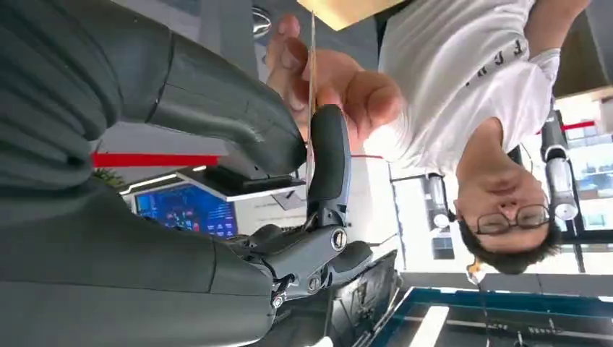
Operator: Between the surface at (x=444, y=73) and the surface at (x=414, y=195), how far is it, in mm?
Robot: The distance is about 4507 mm.
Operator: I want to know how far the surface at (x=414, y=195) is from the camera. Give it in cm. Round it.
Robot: I'd estimate 496 cm.
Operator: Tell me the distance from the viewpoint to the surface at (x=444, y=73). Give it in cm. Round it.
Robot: Approximately 70 cm.
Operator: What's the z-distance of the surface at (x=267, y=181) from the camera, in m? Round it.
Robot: About 1.23 m from the camera.
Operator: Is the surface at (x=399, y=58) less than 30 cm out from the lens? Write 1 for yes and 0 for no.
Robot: 0
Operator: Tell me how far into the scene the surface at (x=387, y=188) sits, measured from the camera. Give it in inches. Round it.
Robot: The surface at (x=387, y=188) sits about 202 in away.
